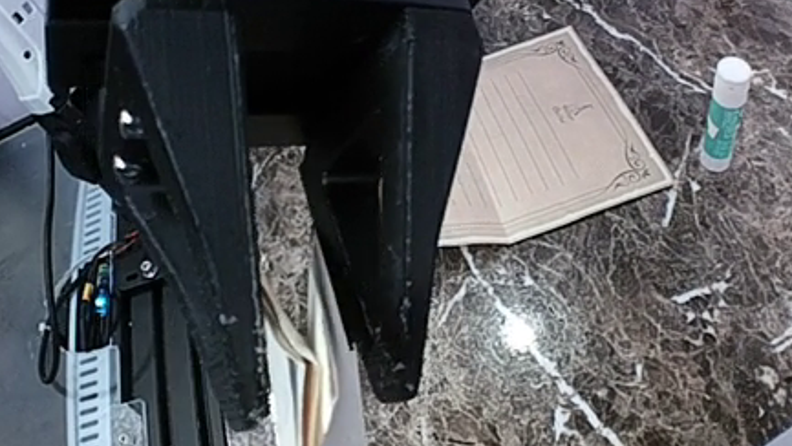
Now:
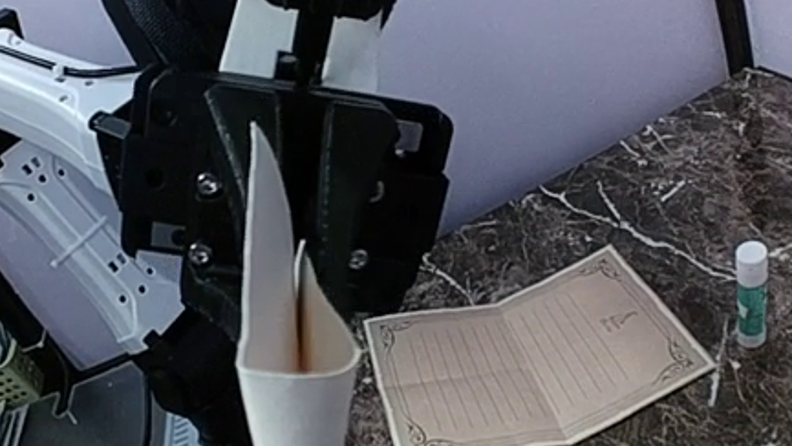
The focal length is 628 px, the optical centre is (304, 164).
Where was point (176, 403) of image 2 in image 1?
[84, 169]
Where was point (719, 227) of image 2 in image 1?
[691, 32]
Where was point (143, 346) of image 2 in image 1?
[49, 107]
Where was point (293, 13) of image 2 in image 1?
moved
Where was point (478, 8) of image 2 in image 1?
out of view
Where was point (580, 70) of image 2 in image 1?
out of view
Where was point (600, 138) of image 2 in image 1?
out of view
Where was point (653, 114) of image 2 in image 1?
out of view
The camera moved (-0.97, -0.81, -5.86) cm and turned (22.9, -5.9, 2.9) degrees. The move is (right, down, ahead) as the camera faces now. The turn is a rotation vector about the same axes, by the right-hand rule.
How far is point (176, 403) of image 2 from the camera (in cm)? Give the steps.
Match in image 1: (84, 169)
Lens distortion: too large to triangulate
Depth ≈ 49.0 cm
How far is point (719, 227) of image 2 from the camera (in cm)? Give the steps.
Match in image 1: (691, 32)
Lens distortion: too large to triangulate
Depth ≈ 49.4 cm
